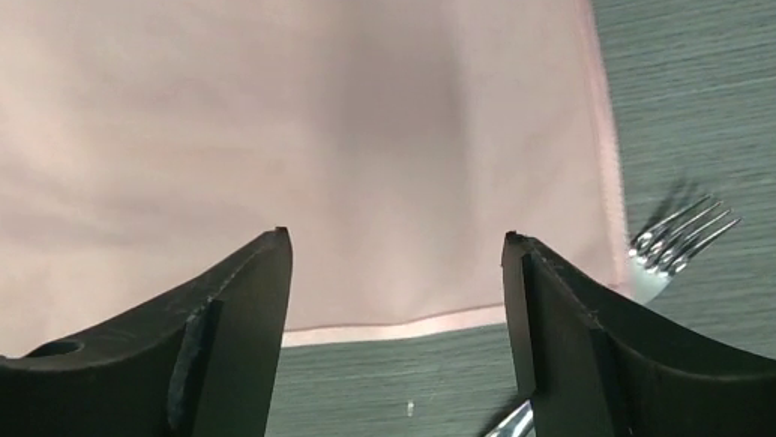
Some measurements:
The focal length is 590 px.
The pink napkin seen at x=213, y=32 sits 13.3 cm from the gripper's fingertips.
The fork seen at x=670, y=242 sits 13.8 cm from the gripper's fingertips.
